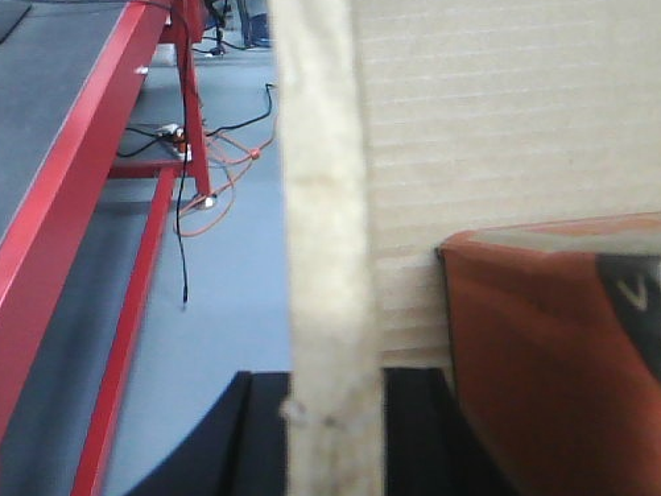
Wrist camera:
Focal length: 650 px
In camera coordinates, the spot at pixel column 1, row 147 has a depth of 83.3cm.
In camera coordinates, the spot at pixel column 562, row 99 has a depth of 25.0cm.
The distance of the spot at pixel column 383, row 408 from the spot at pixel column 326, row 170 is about 3.1cm.
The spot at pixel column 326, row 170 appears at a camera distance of 8.3cm.
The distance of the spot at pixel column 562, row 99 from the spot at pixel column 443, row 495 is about 20.8cm.
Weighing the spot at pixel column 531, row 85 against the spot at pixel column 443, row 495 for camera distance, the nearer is the spot at pixel column 443, row 495.
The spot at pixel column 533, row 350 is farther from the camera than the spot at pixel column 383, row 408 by 7.9cm.
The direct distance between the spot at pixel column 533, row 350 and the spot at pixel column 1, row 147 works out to 83.5cm.
